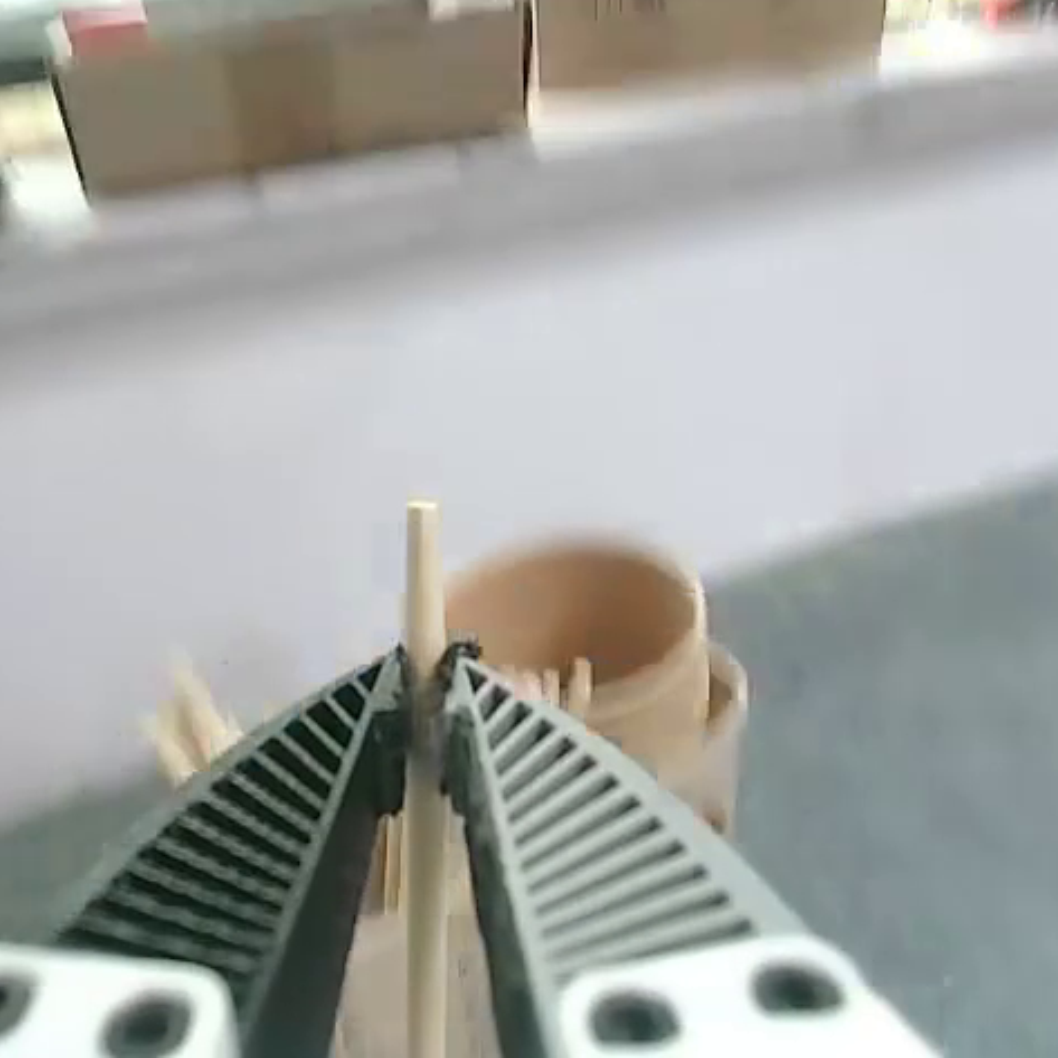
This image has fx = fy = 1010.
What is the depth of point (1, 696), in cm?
47.0
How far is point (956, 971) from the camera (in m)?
0.366
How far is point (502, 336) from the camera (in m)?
0.482
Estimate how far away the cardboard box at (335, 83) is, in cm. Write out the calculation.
Actual size ≈ 17.3 cm
Opposite edges: (68, 126), (521, 54)
Size in the image = √((521 - 68)² + (126 - 54)²) = 459 px
Depth = focal length × actual size / size in the image = 1010 × 17.3 / 459 = 38.1 cm
